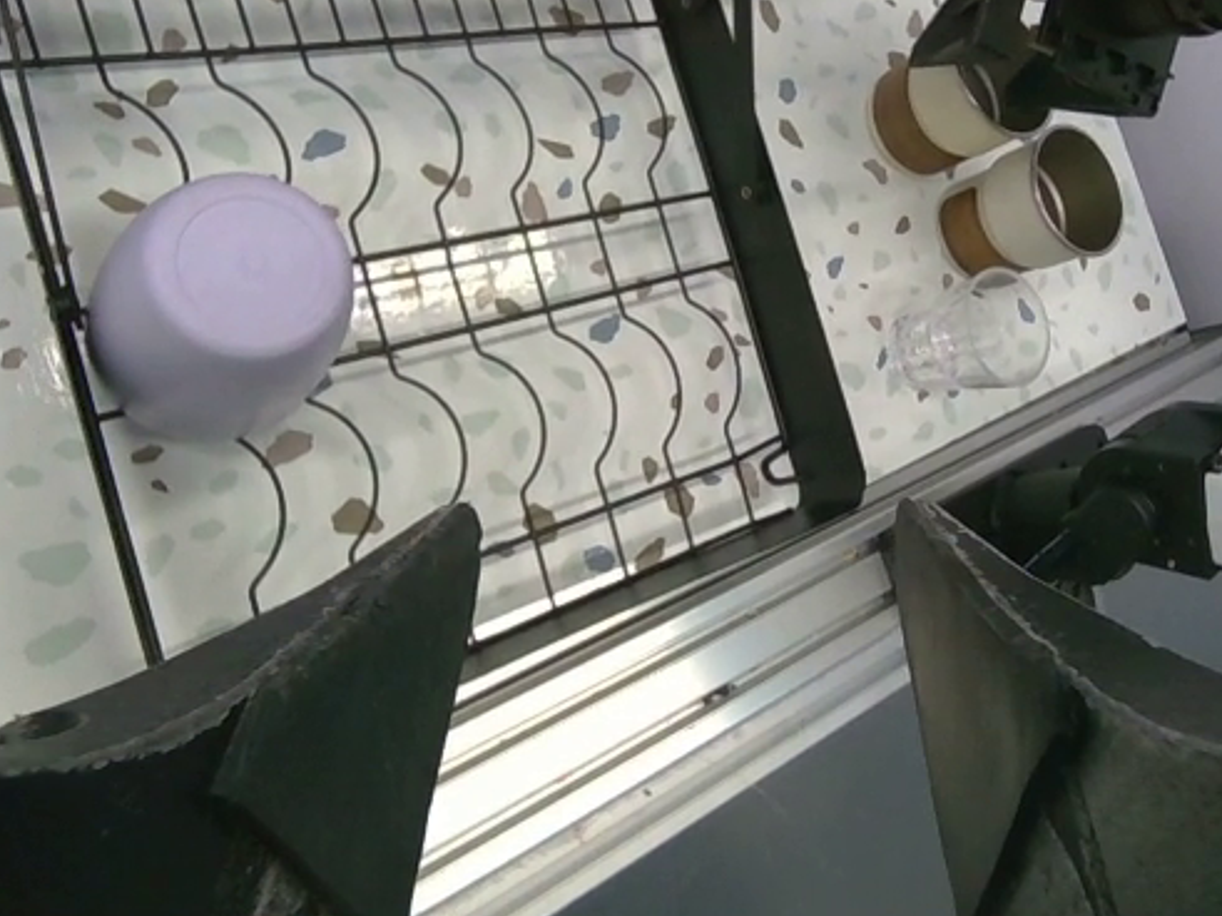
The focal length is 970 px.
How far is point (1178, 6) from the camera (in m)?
0.377
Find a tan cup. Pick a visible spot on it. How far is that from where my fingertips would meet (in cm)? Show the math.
Where the fingertips would meet: at (688, 519), depth ≈ 14.8 cm
Tan cup: at (1044, 207), depth ≈ 52.6 cm
Ahead = object depth − fingertip depth = 52.6 − 14.8 = 37.8 cm
Right of the fingertips ≈ 17.2 cm
Down from the fingertips ≈ -10.6 cm
Distance = √(ahead² + right² + down²) = √(37.8² + 17.2² + (-10.6)²) = 42.9 cm
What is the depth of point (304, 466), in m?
0.380
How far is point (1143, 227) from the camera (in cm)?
71.3
